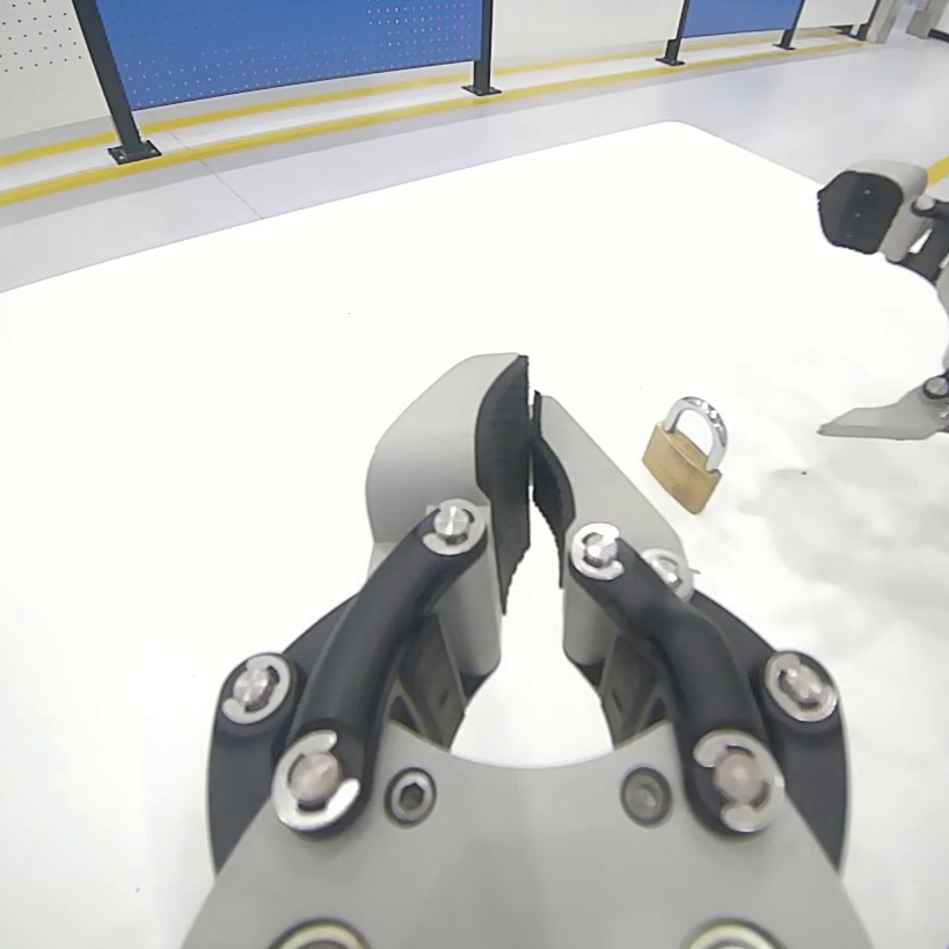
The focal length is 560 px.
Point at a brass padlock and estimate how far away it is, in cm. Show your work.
Location: (687, 471)
Edge pixels: (657, 424), (721, 475)
Size in the image = √((721 - 657)² + (475 - 424)²) = 82 px
True size ≈ 4.3 cm
Depth = focal length · true size / size in the image = 560 · 4.3 / 82 = 29.4 cm
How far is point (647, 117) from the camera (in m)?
2.54
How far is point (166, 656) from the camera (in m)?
0.22
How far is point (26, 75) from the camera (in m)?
1.46
